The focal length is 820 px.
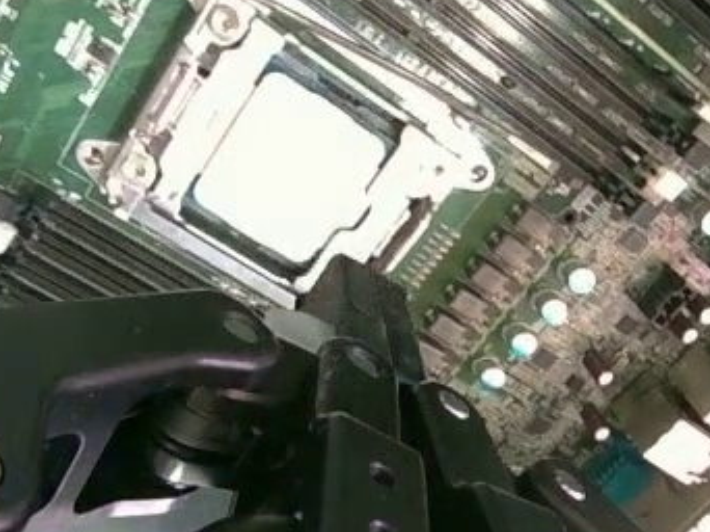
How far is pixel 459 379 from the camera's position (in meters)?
0.275

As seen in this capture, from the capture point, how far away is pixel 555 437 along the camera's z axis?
11.39 inches

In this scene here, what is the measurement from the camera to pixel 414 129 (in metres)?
0.232

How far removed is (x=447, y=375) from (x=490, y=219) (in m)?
0.055

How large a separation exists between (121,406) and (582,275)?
188mm

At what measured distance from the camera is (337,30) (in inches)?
8.87

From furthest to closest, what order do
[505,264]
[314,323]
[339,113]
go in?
[505,264]
[339,113]
[314,323]

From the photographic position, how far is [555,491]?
113mm

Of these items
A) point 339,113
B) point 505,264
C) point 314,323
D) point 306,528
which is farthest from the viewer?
point 505,264

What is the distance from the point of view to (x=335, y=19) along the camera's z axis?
224mm

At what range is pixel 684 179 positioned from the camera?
234mm

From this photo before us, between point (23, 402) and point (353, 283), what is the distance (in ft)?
0.271

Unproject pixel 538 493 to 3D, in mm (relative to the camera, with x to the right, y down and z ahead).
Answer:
(25, 31, 112)

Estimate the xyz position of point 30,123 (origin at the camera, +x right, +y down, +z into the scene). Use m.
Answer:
(-0.091, -0.040, 0.228)

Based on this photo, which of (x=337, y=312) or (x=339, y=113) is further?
(x=339, y=113)

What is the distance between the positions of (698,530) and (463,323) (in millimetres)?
99

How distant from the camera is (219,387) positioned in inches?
4.09

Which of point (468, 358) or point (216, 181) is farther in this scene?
point (468, 358)

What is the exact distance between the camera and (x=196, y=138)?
0.226 metres

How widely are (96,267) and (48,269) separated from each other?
0.014 metres

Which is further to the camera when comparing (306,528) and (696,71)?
(696,71)

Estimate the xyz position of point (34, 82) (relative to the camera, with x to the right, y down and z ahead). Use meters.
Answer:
(-0.088, -0.050, 0.224)

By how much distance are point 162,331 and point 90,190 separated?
150 mm
